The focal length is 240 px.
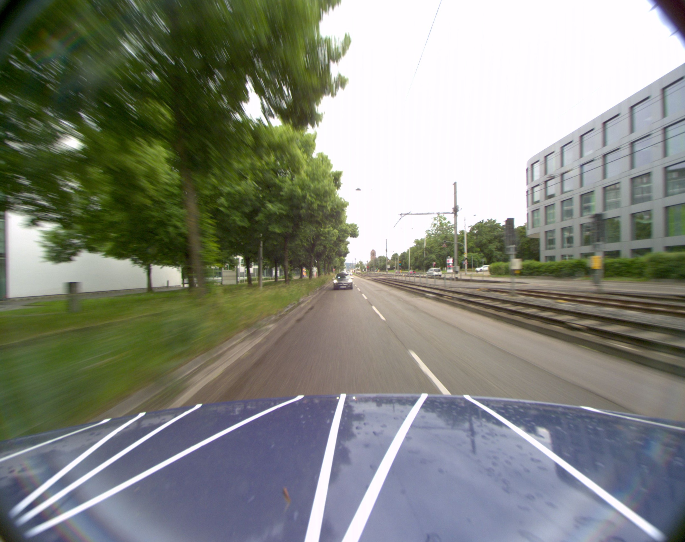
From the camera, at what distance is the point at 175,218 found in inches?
487

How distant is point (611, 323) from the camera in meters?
6.08

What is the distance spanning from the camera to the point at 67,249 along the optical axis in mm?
13106

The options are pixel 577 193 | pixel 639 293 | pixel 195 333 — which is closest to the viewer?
pixel 195 333

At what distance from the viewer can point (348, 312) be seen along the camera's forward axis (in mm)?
9733

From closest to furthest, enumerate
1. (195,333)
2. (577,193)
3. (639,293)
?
(195,333) → (639,293) → (577,193)

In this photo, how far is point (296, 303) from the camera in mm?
11445

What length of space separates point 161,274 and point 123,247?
3040cm

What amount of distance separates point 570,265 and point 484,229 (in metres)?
52.6

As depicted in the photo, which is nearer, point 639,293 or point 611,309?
point 611,309

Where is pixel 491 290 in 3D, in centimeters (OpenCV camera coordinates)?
(908, 106, 1480)

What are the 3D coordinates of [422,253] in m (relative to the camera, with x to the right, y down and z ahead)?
(25.14, -6.22, 76.33)

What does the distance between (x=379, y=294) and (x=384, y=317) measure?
7930 mm

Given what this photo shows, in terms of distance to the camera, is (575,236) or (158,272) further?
(158,272)

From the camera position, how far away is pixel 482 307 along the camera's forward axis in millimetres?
9177

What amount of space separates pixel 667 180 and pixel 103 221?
1712 inches

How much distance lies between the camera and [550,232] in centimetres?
3346

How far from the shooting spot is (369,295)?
1599 centimetres

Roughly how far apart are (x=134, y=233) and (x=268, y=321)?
10678 mm

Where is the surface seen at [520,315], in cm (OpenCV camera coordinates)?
(598, 141, 816)

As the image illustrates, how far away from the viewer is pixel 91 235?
1289cm

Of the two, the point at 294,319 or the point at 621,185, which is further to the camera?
the point at 621,185

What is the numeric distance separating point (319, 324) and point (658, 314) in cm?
969
